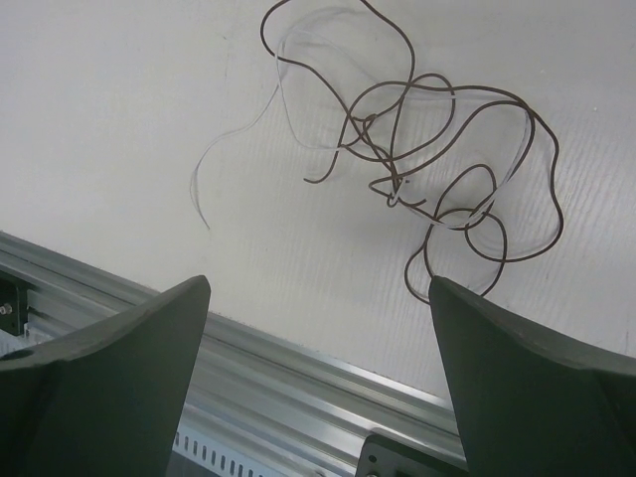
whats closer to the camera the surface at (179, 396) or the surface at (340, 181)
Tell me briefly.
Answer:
The surface at (179, 396), it seems.
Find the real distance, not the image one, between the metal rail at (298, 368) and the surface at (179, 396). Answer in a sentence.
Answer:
I'd say 217 millimeters.
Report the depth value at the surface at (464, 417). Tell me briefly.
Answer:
About 115 millimeters from the camera.
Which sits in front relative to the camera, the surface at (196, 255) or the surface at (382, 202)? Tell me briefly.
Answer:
Should be the surface at (382, 202).
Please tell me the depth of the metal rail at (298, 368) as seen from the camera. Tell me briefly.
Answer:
Close to 327 millimeters.
